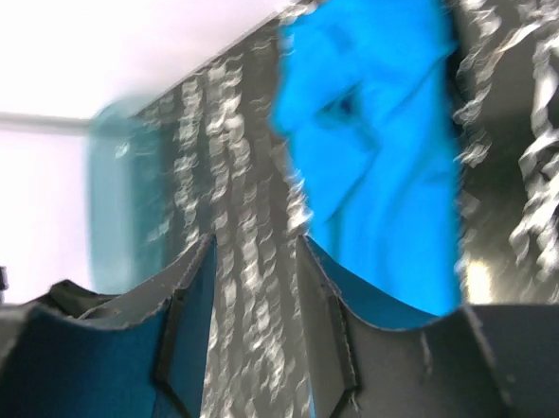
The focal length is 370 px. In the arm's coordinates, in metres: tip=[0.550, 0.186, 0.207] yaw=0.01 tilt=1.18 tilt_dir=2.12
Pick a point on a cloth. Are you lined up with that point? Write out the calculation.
Cloth: at (362, 113)
Spot straight below the gripper: (466, 227)
Offset right in the picture ≈ -0.070 m
Offset up in the picture ≈ 0.097 m
Picture right, in the arm's axes = (cos(yaw), sin(yaw)) = (cos(0.01), sin(0.01)) = (1.000, 0.010)
Picture up, in the arm's axes = (-sin(yaw), cos(yaw)) = (-0.010, 1.000)
Move = offset right × picture right + offset up × picture up = -0.070 × (1.000, 0.010) + 0.097 × (-0.010, 1.000) = (-0.071, 0.096) m
New position = tip + move = (0.550, 0.186) + (-0.071, 0.096) = (0.479, 0.282) m
Distance to move = √((-0.071)² + 0.096²) = 0.119 m
Lined up (within 0.02 m)? 0.119 ≥ 0.02, so no
